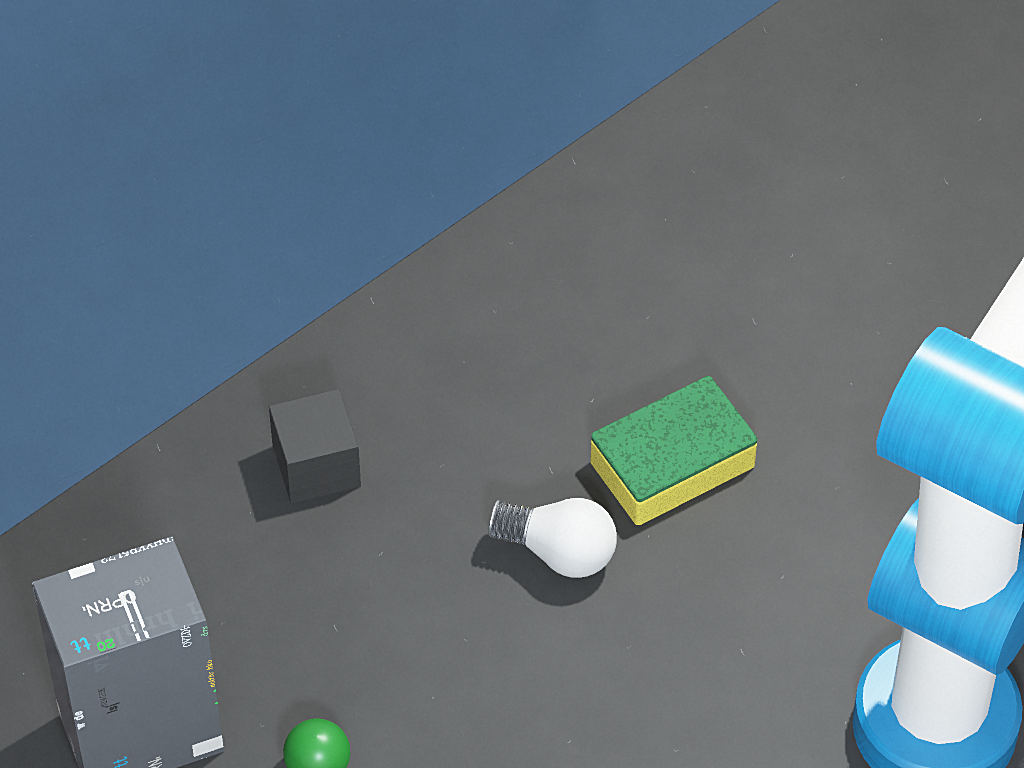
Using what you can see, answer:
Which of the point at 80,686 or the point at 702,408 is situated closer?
the point at 80,686

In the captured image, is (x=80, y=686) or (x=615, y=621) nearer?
(x=80, y=686)

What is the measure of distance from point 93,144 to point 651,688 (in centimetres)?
141.1

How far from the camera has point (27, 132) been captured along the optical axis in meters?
3.57

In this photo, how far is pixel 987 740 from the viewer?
89.04 inches

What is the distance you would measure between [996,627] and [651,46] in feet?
5.27

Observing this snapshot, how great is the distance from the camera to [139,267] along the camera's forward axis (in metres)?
3.48

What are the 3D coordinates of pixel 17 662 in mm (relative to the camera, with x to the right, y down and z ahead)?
(-324, 182, 2334)

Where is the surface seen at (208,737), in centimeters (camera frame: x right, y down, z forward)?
(-19.4, 22.5, 227.4)

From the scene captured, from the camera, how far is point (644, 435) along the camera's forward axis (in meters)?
2.40

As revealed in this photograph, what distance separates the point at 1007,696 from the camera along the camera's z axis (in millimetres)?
2280

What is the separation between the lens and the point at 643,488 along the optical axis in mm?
2371

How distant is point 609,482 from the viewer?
2.40 metres

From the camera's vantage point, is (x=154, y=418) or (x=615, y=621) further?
(x=154, y=418)

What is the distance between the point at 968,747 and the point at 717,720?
165 millimetres

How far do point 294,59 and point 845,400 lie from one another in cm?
130.3

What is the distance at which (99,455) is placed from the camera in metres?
3.35
